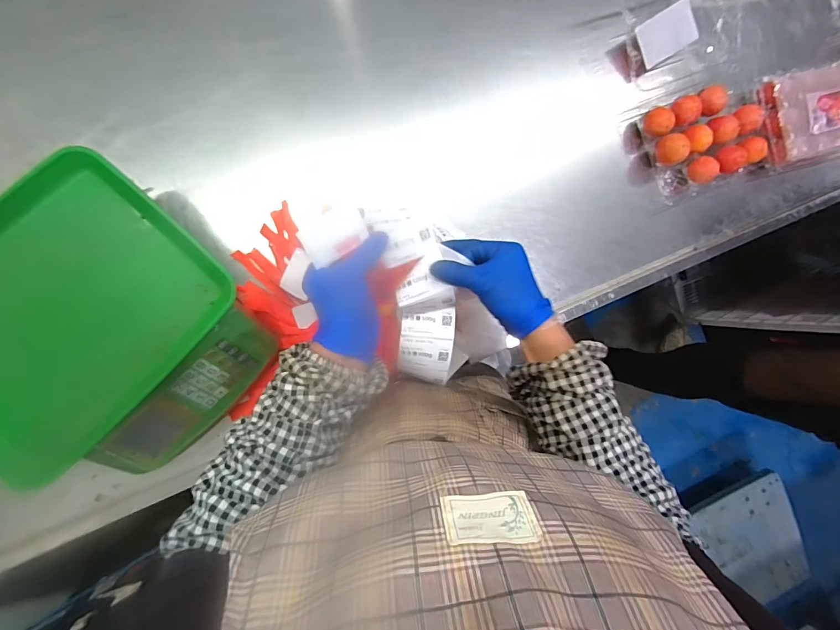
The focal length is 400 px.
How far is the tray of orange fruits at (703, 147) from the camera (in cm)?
62.8
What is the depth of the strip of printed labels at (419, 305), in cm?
44.4
